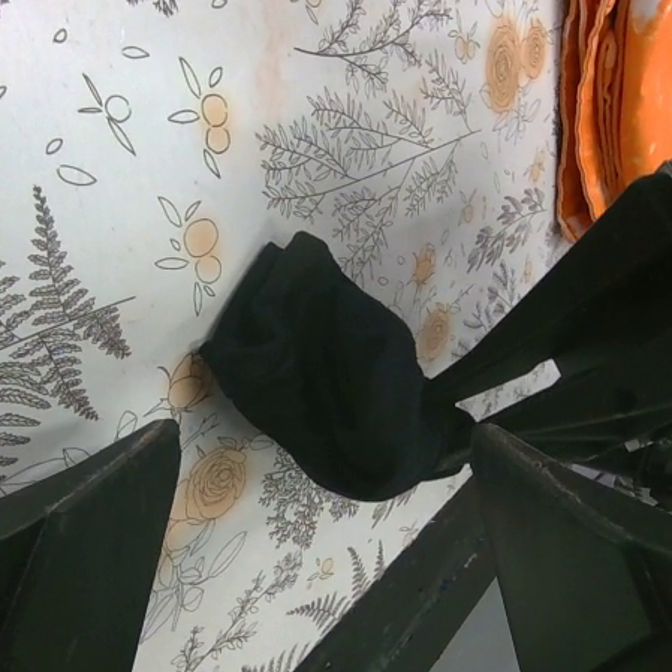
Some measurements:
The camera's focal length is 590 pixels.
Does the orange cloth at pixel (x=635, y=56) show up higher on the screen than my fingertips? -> Yes.
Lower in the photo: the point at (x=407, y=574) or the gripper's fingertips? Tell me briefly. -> The point at (x=407, y=574) is lower in the photo.
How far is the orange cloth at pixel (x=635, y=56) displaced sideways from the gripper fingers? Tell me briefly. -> 17.8 centimeters to the right.
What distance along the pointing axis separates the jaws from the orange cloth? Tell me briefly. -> Looks like 27.4 centimeters.
